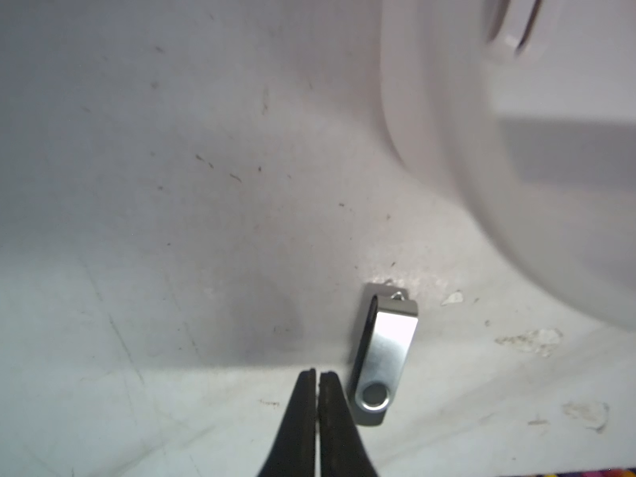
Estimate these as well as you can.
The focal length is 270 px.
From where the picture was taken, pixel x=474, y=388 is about 12.5 centimetres away.
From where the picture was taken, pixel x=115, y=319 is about 10.8 centimetres away.
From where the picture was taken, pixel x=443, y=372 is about 12.1 centimetres away.
